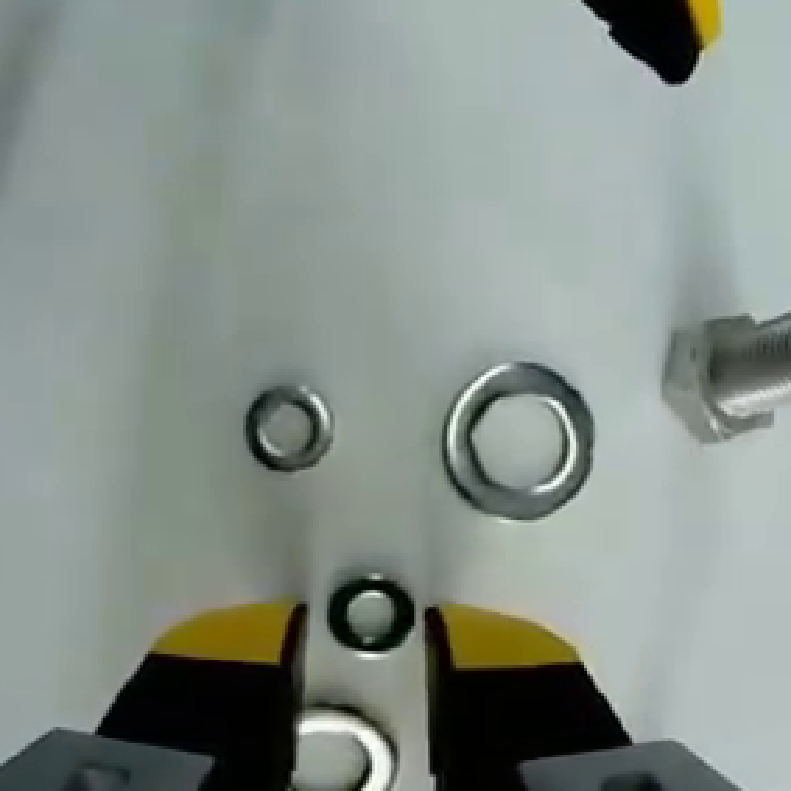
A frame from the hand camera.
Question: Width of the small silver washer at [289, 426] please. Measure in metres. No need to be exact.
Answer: about 0.02 metres

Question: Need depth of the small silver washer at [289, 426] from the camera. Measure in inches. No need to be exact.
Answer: about 5 inches

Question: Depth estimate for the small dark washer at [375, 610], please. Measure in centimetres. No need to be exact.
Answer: about 12 centimetres

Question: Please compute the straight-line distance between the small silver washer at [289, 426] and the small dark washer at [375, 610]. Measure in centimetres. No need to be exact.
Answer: about 5 centimetres

